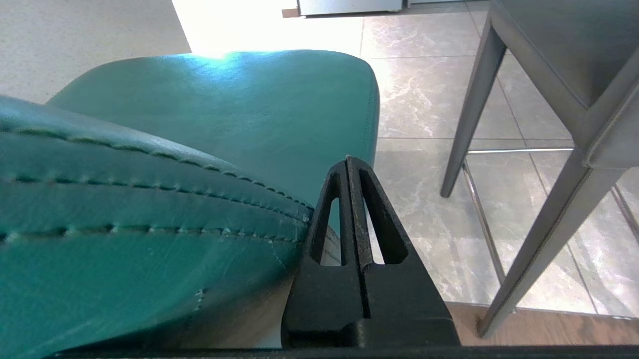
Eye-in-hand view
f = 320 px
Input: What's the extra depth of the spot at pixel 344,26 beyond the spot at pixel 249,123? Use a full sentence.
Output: Subtracting the depth of the spot at pixel 249,123 from that of the spot at pixel 344,26 gives 161.0 centimeters.
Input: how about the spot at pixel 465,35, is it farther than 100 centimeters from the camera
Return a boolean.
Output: true
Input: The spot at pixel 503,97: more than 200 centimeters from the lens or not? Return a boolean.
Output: false
